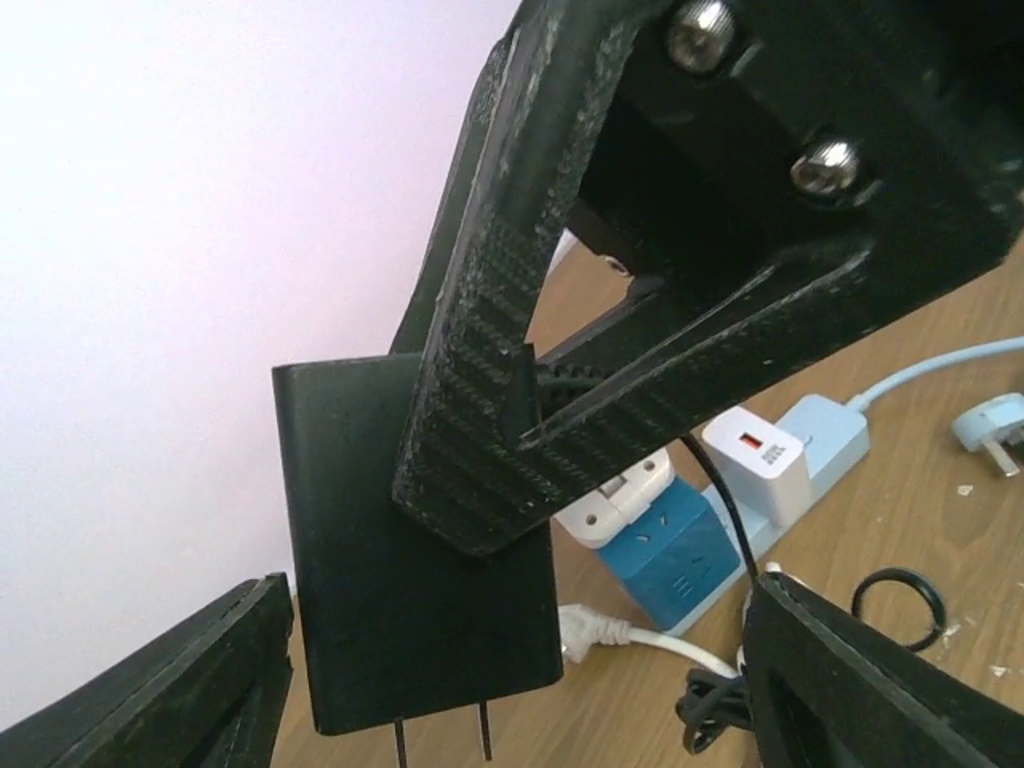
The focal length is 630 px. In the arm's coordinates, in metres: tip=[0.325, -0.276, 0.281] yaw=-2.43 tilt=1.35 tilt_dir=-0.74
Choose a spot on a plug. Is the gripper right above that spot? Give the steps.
Plug: pixel (596, 519)
Where the gripper would land: (514, 615)
Offset right in the picture ≈ -0.040 m, after correcting for the viewing angle (in raw pixels, the point is right of the landing spot)
Offset up in the picture ≈ 0.152 m
Picture right, in the arm's axes = (cos(yaw), sin(yaw)) = (cos(-2.43), sin(-2.43)) = (-0.757, -0.653)
Picture up, in the arm's axes = (-sin(yaw), cos(yaw)) = (0.653, -0.757)
Move = offset right × picture right + offset up × picture up = -0.040 × (-0.757, -0.653) + 0.152 × (0.653, -0.757) = (0.130, -0.089) m
Target = tip + move = (0.325, -0.276) + (0.130, -0.089) = (0.455, -0.365) m
Distance to move = √(0.130² + (-0.089)²) = 0.158 m
Lined up (within 0.02 m)? 0.158 ≥ 0.02, so no
